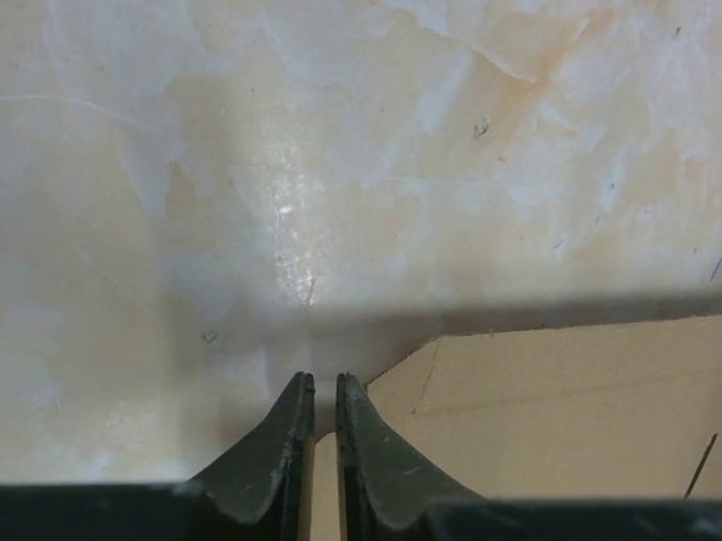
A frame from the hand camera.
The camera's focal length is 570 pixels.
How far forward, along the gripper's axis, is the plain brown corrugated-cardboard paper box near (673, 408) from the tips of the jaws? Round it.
about 5 cm
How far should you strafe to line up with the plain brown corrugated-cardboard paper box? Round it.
right by 16 cm
